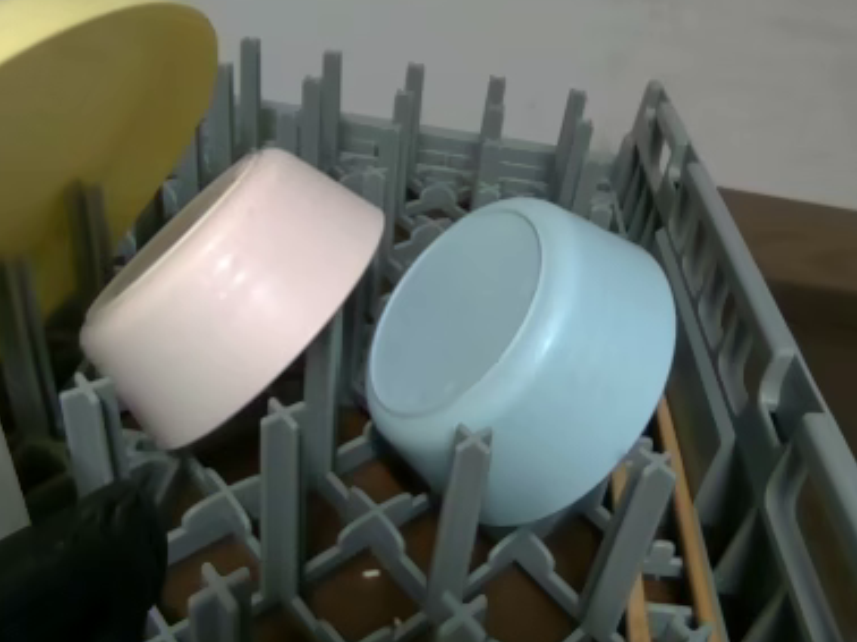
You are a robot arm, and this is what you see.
Left or right: which way must the jaws travel to line up with the yellow plate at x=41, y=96?
=> Left.
Along the approach vector, what's the offset from the TCP to the yellow plate? A rough figure will do.
=> 12 cm.
